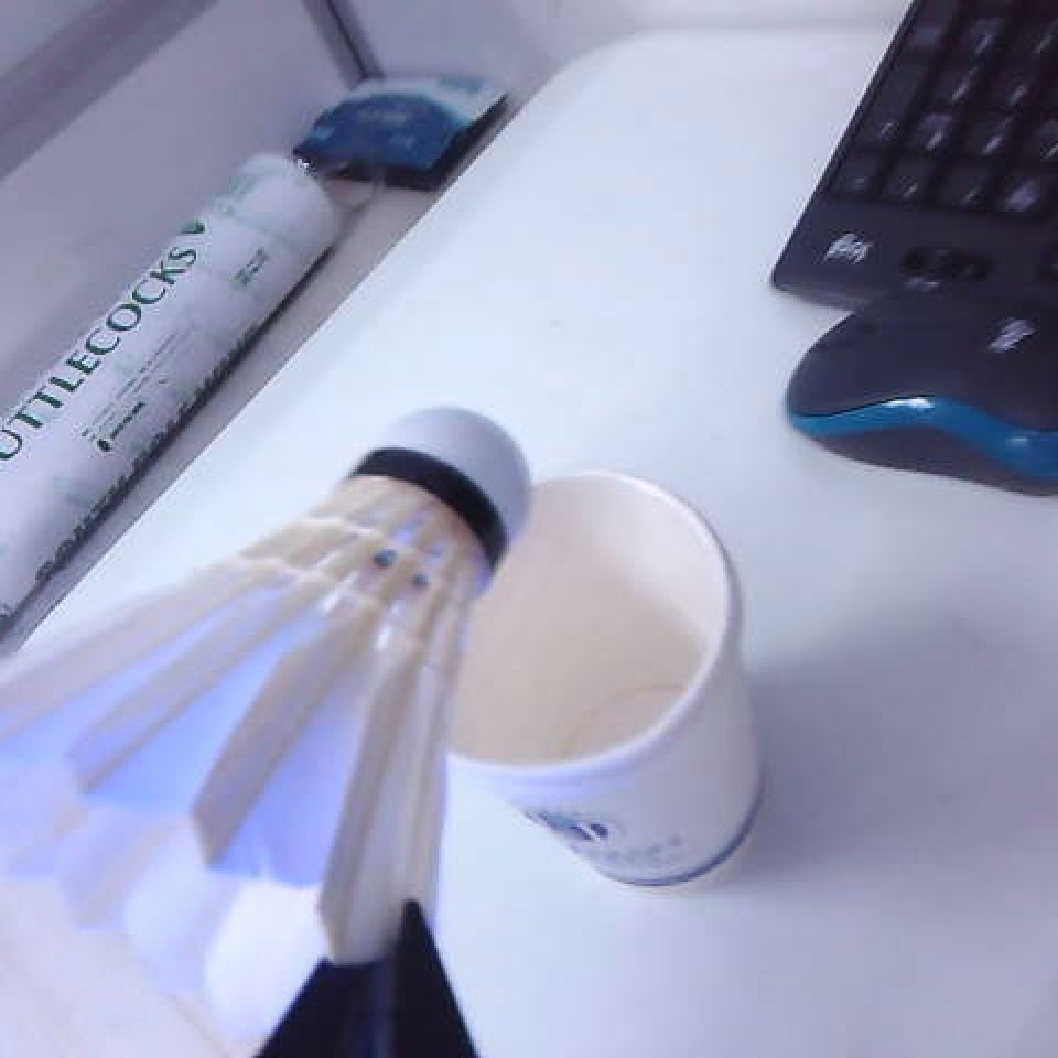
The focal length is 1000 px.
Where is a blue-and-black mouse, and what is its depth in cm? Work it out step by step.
Position in the image: (973, 397)
Edges: (950, 477), (985, 295)
Apparent span = √((985 − 950)² + (477 − 295)²) = 185 px
Physical span ≈ 5.2 cm
Depth = focal length × physical span ÷ apparent span = 1000 × 5.2 ÷ 185 = 28.1 cm
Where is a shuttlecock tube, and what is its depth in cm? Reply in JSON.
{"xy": [67, 455], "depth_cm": 49.7}
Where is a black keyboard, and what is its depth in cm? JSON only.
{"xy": [1028, 155], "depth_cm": 31.5}
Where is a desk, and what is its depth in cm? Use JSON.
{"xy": [920, 728], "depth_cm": 25.1}
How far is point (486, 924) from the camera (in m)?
0.27
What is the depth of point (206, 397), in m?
0.56
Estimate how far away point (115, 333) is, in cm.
51.8
